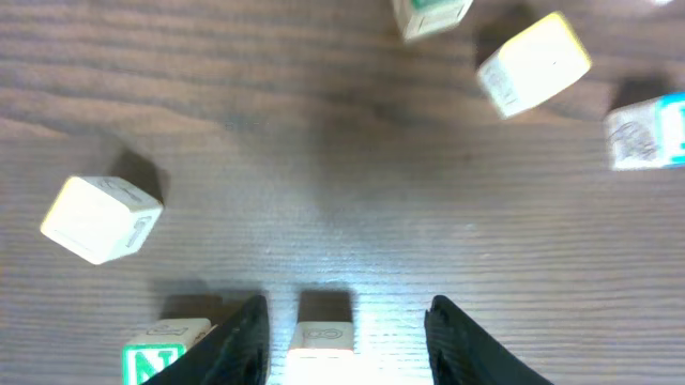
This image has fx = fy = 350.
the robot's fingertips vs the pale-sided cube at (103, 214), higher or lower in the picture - lower
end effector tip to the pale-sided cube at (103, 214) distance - 124 mm
